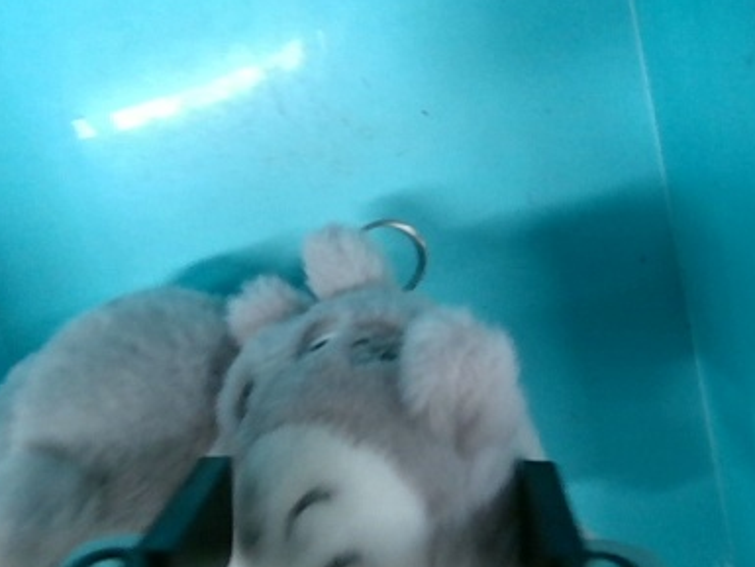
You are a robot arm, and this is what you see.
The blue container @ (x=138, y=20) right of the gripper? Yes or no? No.
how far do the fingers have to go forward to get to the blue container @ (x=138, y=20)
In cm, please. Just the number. 6.9
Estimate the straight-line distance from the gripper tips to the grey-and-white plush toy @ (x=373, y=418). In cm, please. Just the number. 3.4
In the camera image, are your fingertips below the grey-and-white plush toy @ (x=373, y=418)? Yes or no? Yes.
